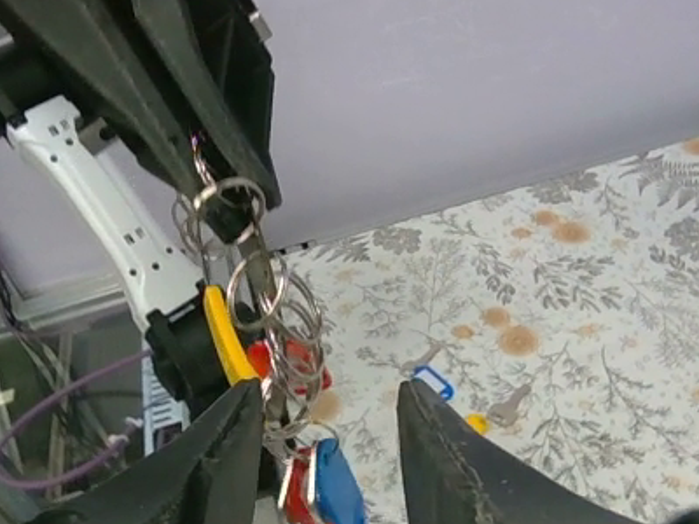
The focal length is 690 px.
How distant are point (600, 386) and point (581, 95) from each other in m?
0.441

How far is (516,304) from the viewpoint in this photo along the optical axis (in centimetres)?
70.3

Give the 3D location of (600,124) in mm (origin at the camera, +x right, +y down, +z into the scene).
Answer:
(334, -182, 928)

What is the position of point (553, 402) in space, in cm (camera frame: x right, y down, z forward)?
(17.9, 12.4, 59.8)

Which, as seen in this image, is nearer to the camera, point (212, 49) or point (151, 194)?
point (212, 49)

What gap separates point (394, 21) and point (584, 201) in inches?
11.98

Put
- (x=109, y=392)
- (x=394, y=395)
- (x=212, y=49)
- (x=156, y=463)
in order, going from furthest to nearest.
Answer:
(x=109, y=392)
(x=394, y=395)
(x=212, y=49)
(x=156, y=463)

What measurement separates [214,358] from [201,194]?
0.376 metres

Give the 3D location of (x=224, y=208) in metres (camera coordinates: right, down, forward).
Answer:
(-0.034, -0.014, 0.187)

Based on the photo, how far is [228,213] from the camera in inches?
7.38

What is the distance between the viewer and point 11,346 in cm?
80.2

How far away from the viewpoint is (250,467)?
0.123 meters

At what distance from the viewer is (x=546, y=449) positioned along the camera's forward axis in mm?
562

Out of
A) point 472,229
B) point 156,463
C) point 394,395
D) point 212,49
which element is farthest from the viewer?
point 472,229

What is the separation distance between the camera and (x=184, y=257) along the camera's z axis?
0.553m

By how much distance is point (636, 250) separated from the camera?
73.8 centimetres

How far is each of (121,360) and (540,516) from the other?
0.712 m

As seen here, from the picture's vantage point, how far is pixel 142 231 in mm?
545

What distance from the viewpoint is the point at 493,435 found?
581 mm

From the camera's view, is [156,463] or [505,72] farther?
[505,72]

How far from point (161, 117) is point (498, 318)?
21.71 inches

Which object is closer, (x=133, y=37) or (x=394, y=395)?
(x=133, y=37)

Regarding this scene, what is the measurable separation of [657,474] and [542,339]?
0.169 meters
